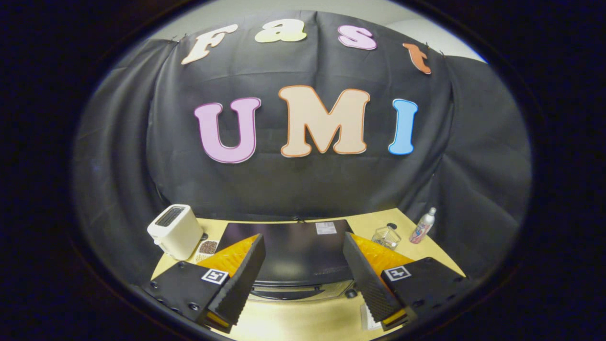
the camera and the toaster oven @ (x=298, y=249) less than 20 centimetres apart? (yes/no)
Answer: No.
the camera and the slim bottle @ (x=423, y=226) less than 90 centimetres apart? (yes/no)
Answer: Yes.
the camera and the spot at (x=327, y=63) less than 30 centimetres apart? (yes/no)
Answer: No.
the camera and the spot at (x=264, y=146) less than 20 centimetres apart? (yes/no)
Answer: No.
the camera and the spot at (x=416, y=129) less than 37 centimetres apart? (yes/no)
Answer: No.
